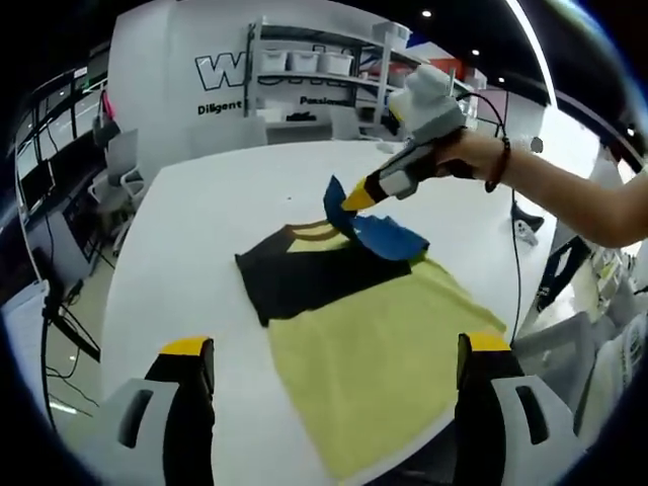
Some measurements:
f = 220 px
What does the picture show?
A hand uses a yellow-tipped handheld gripper on a colour-blocked garment lying on a white table.

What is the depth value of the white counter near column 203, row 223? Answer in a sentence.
It's about 44.5 cm away.

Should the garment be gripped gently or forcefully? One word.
Gently

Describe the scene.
A yellow, black and blue garment lies on a large white table in an office-like room. A person's arm reaches in from the right, holding a grey device with a yellow tip over the garment. Shelves with white bins stand against the back wall, and two gripper jaws with yellow tips show at the bottom.

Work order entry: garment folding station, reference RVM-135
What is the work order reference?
It is RVM-135

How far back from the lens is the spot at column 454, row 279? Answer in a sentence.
The depth is 36.9 cm.

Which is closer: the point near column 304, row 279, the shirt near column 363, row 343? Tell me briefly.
Looks like the shirt.

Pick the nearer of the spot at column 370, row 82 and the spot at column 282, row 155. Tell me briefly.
the spot at column 282, row 155

